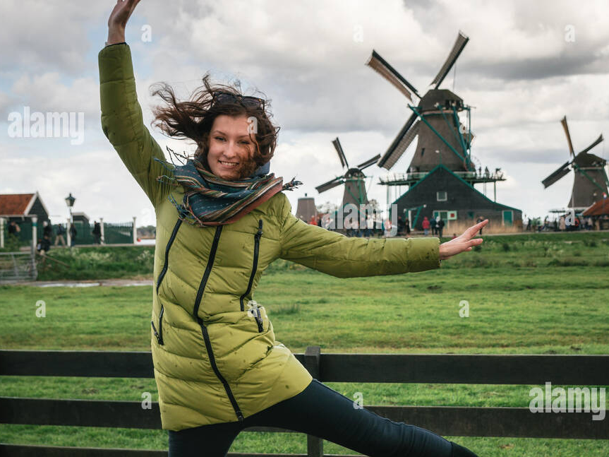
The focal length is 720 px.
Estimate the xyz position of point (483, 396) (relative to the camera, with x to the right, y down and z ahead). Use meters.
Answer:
(2.17, 2.04, 8.53)

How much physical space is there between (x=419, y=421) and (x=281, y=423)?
5.78ft

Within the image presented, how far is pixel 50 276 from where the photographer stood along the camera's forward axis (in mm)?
29372

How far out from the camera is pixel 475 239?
10.7 ft

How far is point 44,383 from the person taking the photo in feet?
34.4

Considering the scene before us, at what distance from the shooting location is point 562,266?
24356 mm

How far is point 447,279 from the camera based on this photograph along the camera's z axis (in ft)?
75.1

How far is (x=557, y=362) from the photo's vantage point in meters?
4.13

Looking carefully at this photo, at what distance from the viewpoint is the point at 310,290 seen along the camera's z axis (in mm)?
21969

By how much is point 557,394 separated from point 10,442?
638cm

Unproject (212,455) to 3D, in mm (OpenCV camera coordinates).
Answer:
(-368, 916, 2904)

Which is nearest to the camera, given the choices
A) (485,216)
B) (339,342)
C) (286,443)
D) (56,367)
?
(56,367)

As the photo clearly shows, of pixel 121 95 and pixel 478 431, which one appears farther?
pixel 478 431

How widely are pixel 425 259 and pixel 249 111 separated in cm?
100

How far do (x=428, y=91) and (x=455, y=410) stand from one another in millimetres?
54184

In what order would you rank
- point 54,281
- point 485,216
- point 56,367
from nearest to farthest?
point 56,367, point 54,281, point 485,216

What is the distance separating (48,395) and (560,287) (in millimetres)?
15186

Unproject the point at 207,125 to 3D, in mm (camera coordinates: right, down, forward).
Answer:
(-415, -445, 3164)

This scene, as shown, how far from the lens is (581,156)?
2642 inches

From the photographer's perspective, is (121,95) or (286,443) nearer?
(121,95)

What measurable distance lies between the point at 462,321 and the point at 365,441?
40.0ft

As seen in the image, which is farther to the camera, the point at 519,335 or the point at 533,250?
the point at 533,250

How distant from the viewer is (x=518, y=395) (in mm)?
8647
